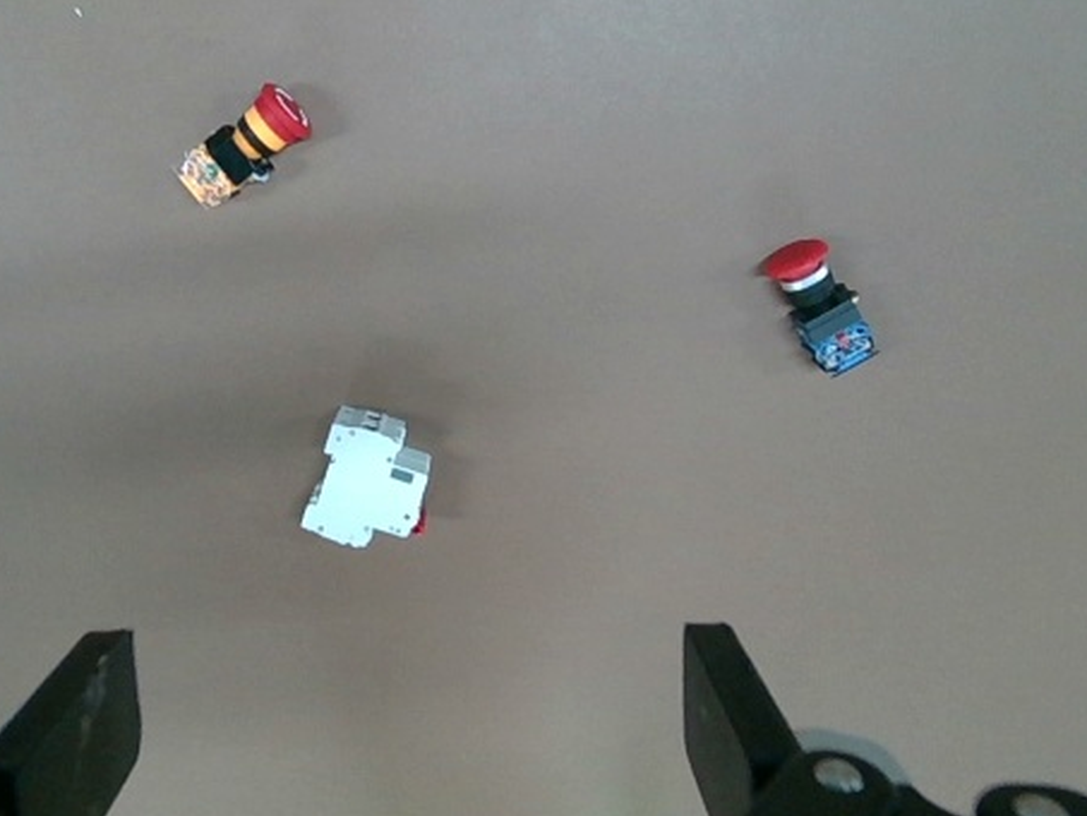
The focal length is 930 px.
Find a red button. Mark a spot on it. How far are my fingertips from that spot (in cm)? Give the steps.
Where the fingertips would meet: pixel (409, 644), depth: about 16.4 cm
Red button: pixel (805, 255), depth: about 54.2 cm
Forward = object depth - fingertip depth = 54.2 - 16.4 = 37.8 cm
Right of the fingertips: about 20.6 cm
Down from the fingertips: about -8.9 cm
Distance = sqrt(forward^2 + right^2 + down^2) = sqrt(37.8^2 + 20.6^2 + (-8.9)^2) = 44.0 cm
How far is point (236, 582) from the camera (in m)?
0.63
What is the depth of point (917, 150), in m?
0.55
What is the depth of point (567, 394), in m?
0.59
